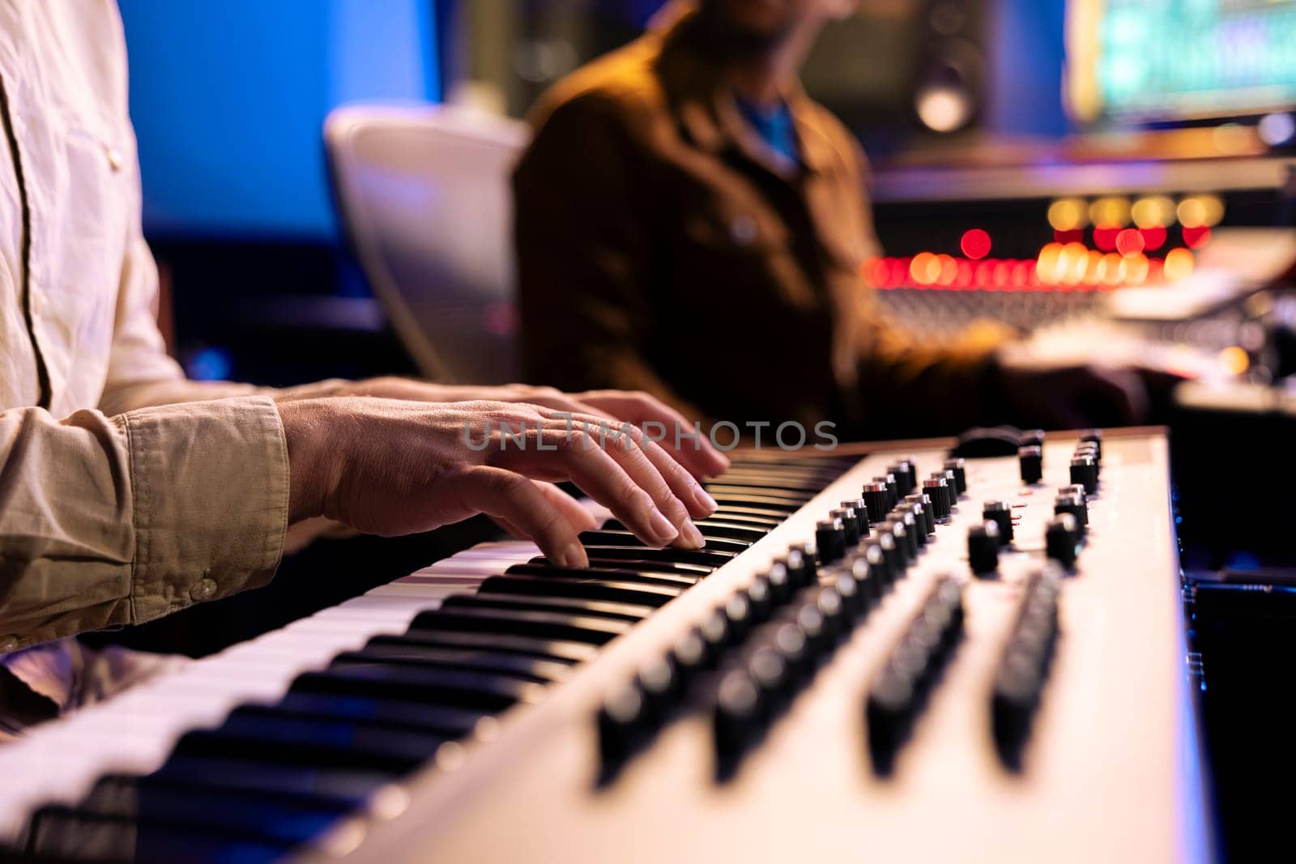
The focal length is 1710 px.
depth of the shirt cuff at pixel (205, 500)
I'd say 76.3 cm.
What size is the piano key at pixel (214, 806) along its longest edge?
I'd say 8.9 cm.
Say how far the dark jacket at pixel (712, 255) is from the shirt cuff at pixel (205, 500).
Looks like 98.4 cm.
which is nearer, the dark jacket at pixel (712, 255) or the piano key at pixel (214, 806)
The piano key is closest.
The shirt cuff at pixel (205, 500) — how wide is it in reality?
Roughly 9.6 cm.
